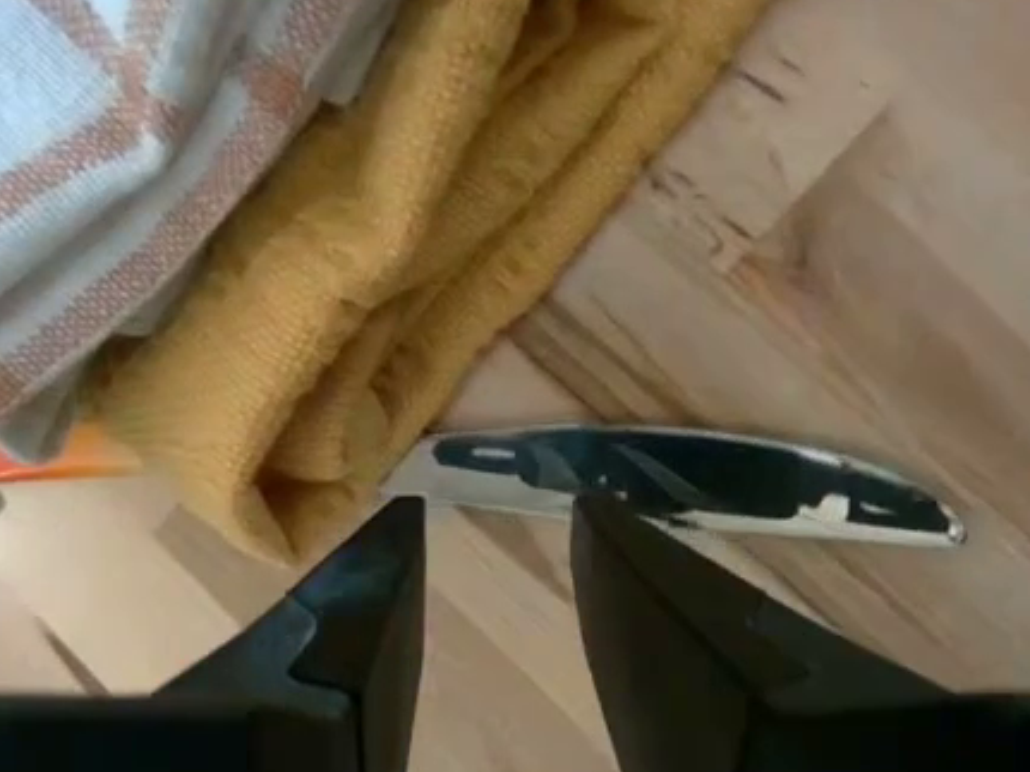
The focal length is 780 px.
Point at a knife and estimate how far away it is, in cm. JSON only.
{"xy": [679, 483], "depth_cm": 15.1}
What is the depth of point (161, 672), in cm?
20.2
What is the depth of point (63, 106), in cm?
10.8
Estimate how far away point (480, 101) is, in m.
0.126
